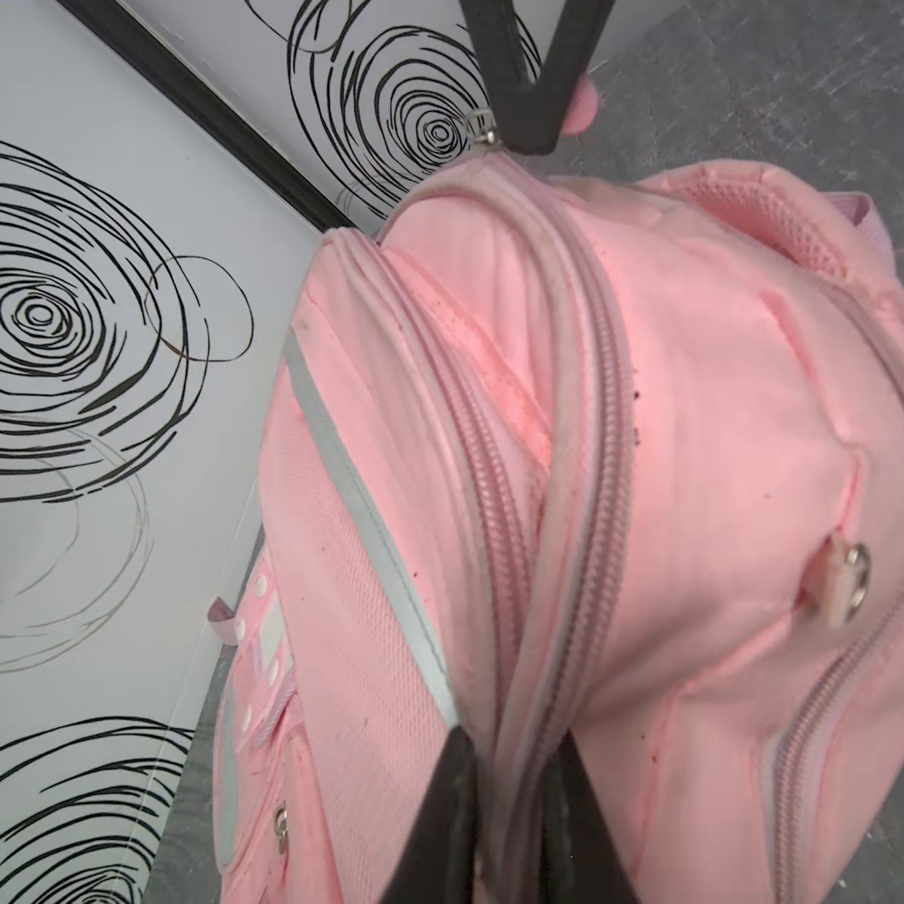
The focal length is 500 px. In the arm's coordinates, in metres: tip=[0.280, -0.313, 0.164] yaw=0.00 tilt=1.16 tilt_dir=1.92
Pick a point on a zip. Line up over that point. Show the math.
Zip: at (794, 755)
Where the gripper would land: (751, 777)
Gap right in the picture ≈ 0.039 m
Gap up in the picture ≈ 0.000 m
Picture right, in the arm's axes = (cos(yaw), sin(yaw)) = (cos(0.00), sin(0.00)) = (1.000, 0.000)
Picture up, in the arm's axes = (-sin(yaw), cos(yaw)) = (0.000, 1.000)
Move = gap right × picture right + gap up × picture up = 0.039 × (1.000, 0.000) + 0.000 × (0.000, 1.000) = (0.039, 0.000) m
New position = tip + move = (0.280, -0.313) + (0.039, 0.000) = (0.319, -0.313) m
Length of the move = √(0.039² + 0.000²) = 0.039 m
Lined up before moving (within 0.02 m)? 0.039 ≥ 0.02, so no
